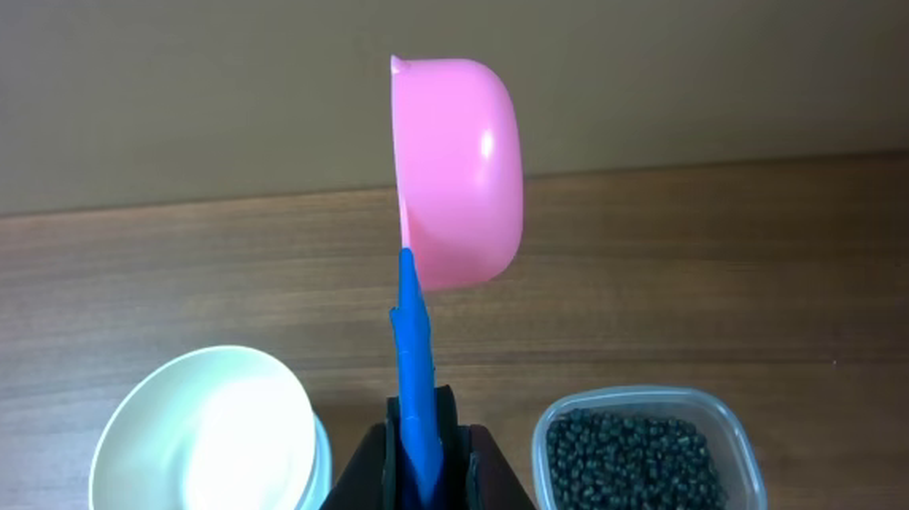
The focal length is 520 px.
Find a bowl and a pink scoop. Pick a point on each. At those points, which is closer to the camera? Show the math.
Bowl: at (685, 404), depth ~ 41.3 cm
Pink scoop: at (453, 172), depth ~ 11.5 cm
Compare the depths: 11.5 < 41.3
Closer to the camera: pink scoop
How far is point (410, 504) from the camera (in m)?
0.076
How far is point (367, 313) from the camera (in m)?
0.547
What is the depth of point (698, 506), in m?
0.395
